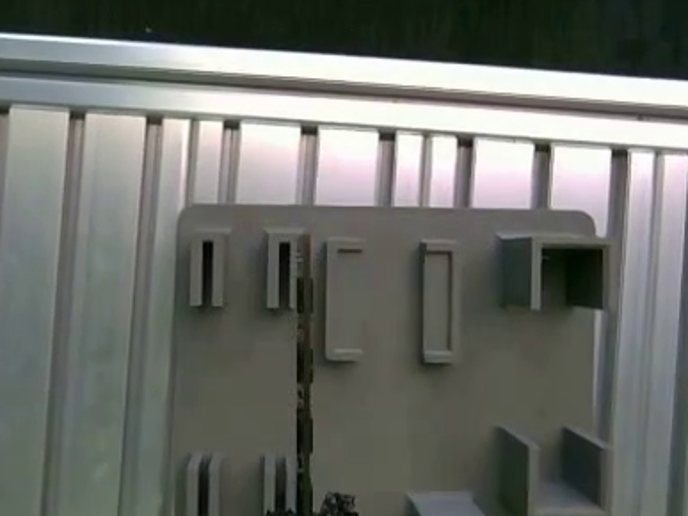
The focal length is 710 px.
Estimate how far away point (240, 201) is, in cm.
35.6
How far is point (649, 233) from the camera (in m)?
0.36
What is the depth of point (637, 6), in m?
1.16
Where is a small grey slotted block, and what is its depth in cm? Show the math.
Location: (576, 493)
Edge pixels: (500, 474), (608, 474)
Apparent size = 608 - 500 = 108 px
Real size ≈ 4.8 cm
Depth = focal length · real size / apparent size = 710 · 4.8 / 108 = 31.6 cm
